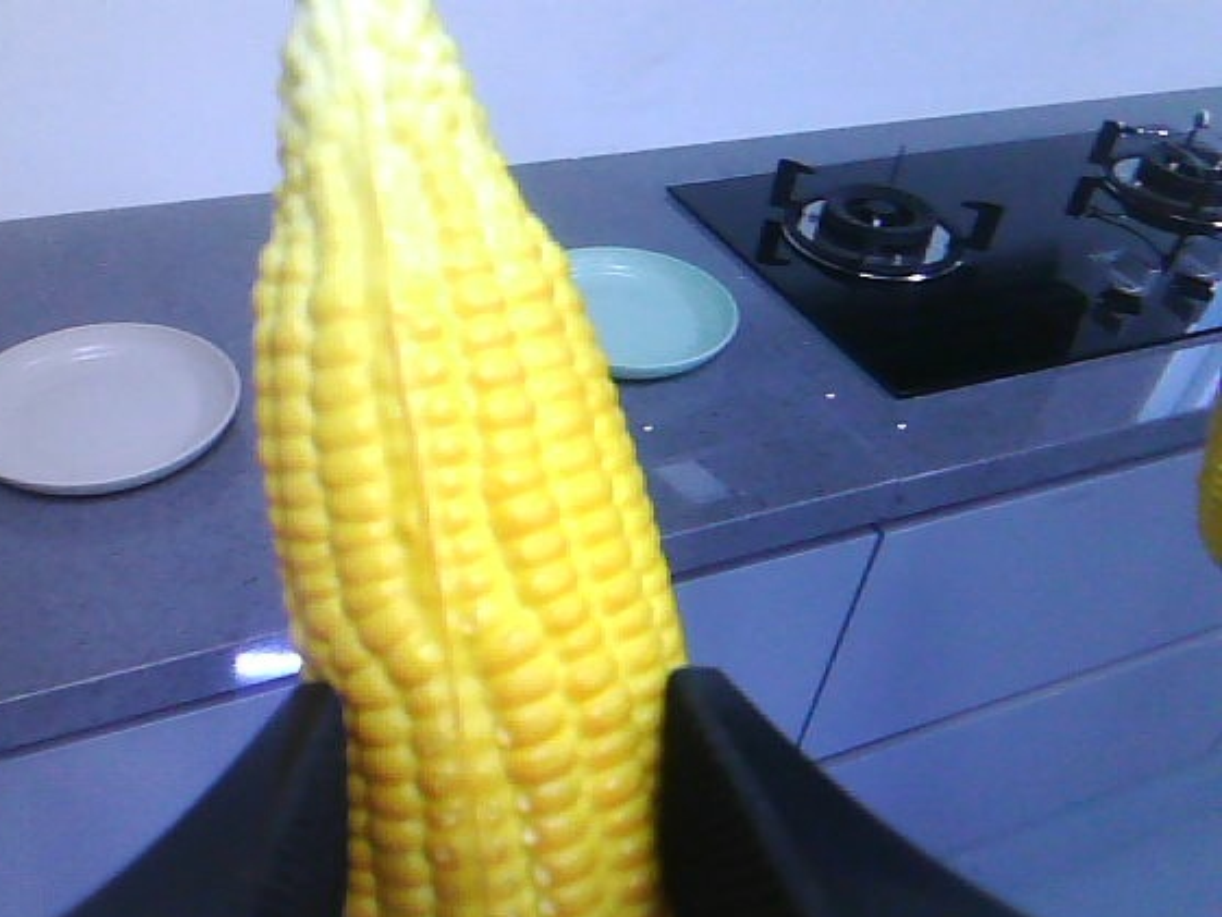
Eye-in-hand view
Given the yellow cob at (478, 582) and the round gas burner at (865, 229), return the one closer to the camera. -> the yellow cob
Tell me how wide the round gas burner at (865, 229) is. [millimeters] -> approx. 162 mm
